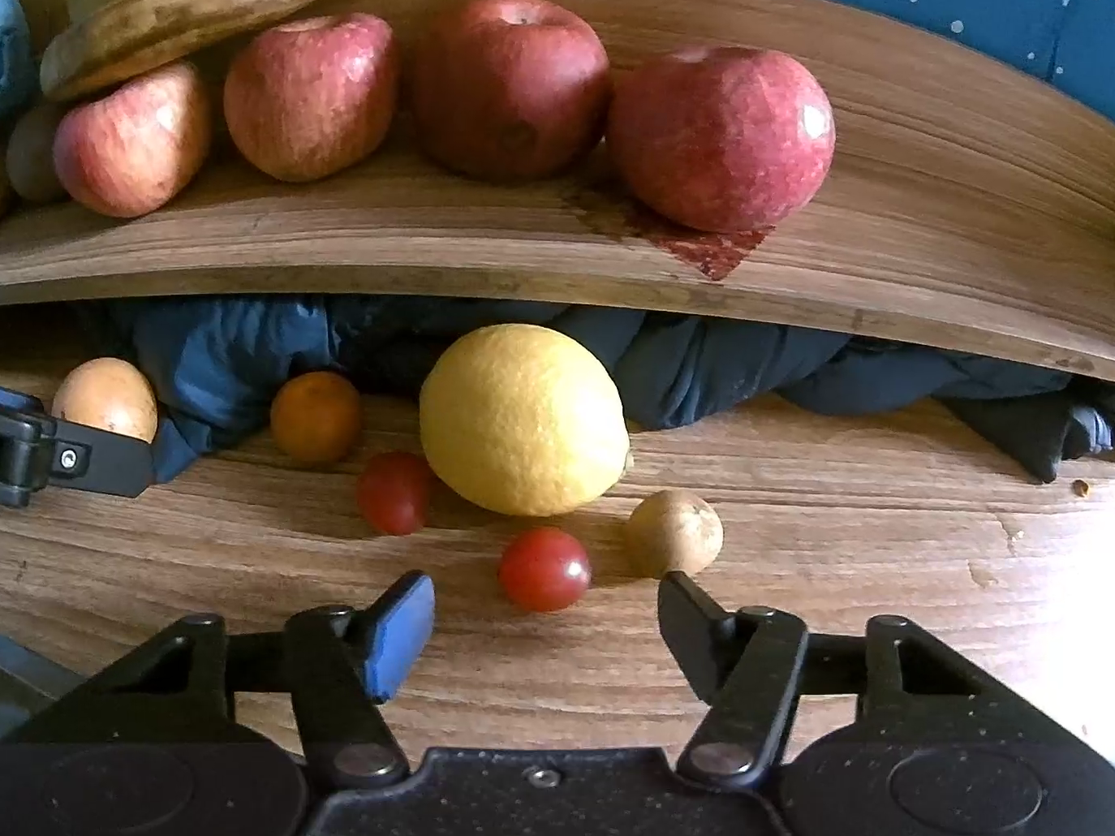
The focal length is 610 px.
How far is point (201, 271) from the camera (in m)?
0.168
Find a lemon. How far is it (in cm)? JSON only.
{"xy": [521, 415], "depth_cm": 16.1}
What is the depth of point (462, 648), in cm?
16.6
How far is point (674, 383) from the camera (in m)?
0.202
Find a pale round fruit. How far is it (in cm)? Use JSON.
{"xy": [106, 394], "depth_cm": 17.4}
